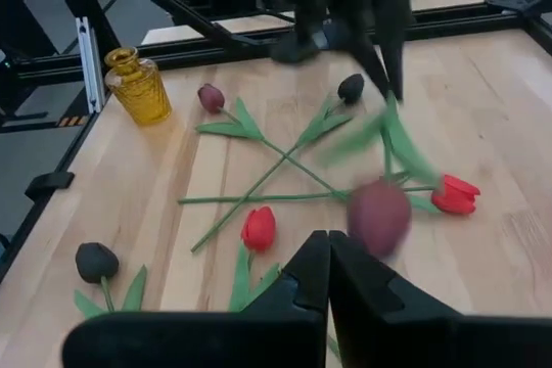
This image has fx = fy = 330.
Q: Which is horizontally closer to the image's right edge, the maroon tulip at column 212, row 98 or the stem at column 103, row 279?
A: the maroon tulip
Q: Suppose the maroon tulip at column 212, row 98 is moved to where the stem at column 103, row 279 now sits. Which way does it go in the image, right or left?
A: left
Q: In a top-to-bottom list of what's in the photo, would the stem at column 103, row 279 be placed ahead of the maroon tulip at column 212, row 98?
A: no
Q: For a time-of-flight sensor at the lens, would the maroon tulip at column 212, row 98 or the stem at column 103, row 279 return its echo earlier? Answer the stem at column 103, row 279 or the maroon tulip at column 212, row 98.
A: the stem
